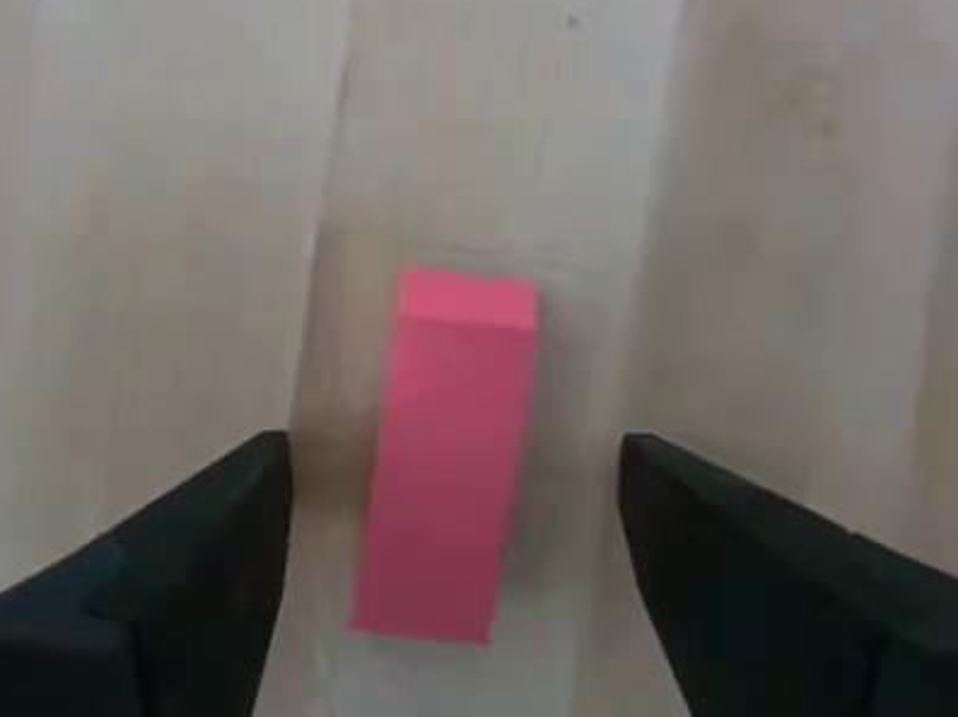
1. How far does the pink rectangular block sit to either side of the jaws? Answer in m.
0.002 m left
